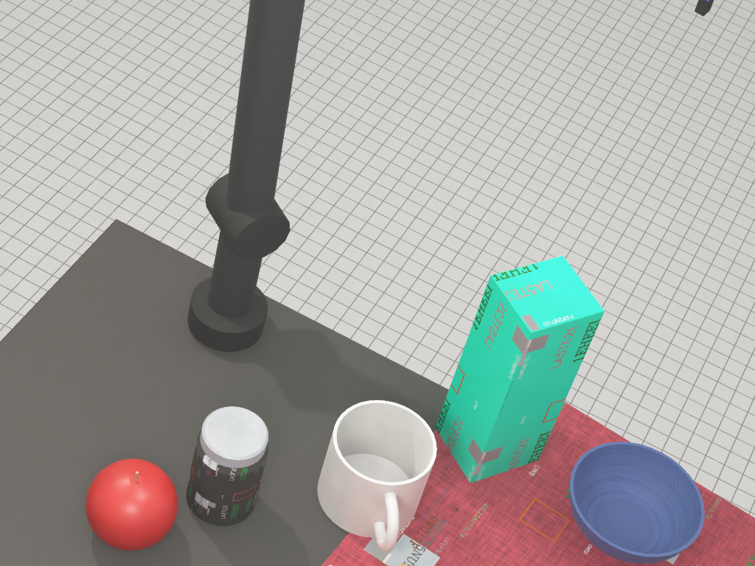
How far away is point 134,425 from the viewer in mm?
1505

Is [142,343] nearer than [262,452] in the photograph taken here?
No

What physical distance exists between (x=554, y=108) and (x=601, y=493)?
5.209ft

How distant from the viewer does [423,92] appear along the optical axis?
300.4 centimetres

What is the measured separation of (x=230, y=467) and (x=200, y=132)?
1498 millimetres

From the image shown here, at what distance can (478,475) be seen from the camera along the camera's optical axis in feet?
5.015

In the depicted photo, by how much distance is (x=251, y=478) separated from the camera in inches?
55.30

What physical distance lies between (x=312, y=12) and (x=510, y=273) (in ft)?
5.767

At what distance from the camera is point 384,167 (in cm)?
285.1

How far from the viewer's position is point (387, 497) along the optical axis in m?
1.419

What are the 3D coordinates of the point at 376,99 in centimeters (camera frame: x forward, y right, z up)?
(296.5, -0.2, 32.0)

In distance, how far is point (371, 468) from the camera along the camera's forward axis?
1.517 metres

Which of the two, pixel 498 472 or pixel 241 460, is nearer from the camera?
pixel 241 460

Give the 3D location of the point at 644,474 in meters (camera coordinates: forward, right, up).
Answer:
(1.551, 0.244, -0.175)

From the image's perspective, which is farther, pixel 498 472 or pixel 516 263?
pixel 516 263

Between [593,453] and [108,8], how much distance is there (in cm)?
172.8

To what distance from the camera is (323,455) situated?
1.523 m
